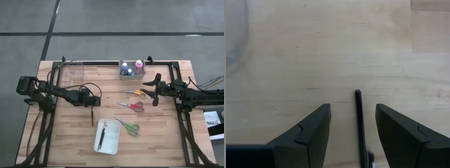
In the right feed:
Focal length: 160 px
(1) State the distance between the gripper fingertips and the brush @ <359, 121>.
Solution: 0.9 cm.
